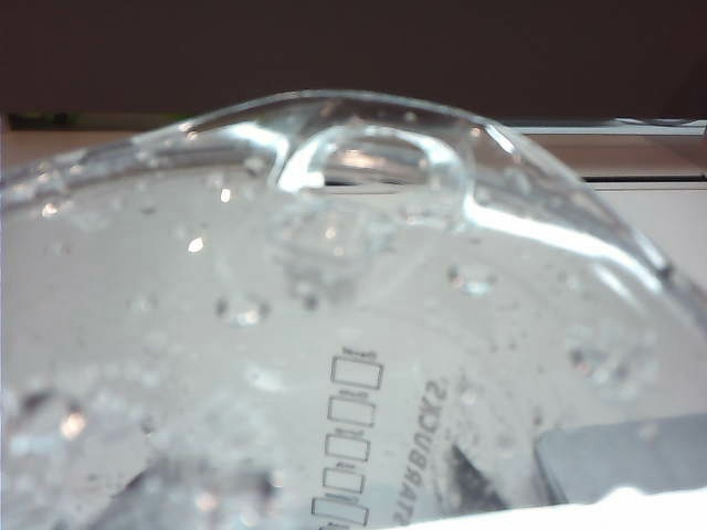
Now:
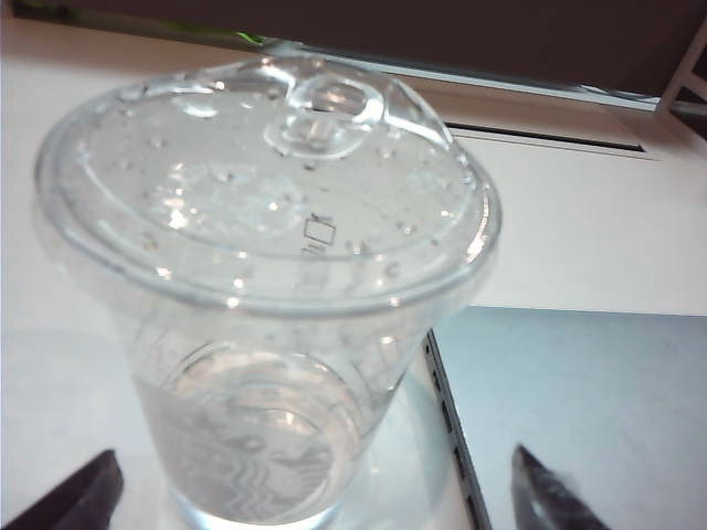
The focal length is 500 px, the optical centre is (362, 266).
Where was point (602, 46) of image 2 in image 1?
[636, 75]
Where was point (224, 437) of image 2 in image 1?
out of view
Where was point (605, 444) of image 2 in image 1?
out of view
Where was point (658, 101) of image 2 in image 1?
[704, 123]
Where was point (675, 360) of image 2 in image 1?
out of view
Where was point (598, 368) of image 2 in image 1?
out of view
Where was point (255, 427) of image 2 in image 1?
out of view
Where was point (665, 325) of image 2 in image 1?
out of view
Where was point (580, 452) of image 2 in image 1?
out of view
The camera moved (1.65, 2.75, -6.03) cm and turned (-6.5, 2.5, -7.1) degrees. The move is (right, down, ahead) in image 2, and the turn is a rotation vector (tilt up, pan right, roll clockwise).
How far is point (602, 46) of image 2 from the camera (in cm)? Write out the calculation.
Match in image 1: (636, 75)
Lens distortion: small
Corrected for the turn = (636, 75) rotated by (6.5, -2.5, 7.1) degrees = (646, 48)
Shift in x = 646 − 602 = 44 px
Pixels from centre = 646 − 362 = 284 px
Depth = (focal length × move right − pixels from centre × move ahead) / shift = (500 × 1.65 − 284 × (-6.03)) / 44 = (825 − (-1712.52)) / 44 = 2537.52 / 44 = 57.7 cm
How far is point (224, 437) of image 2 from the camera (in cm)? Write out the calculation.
Match in image 1: out of view, so can't triangulate
Depth ≈ 11.3 cm
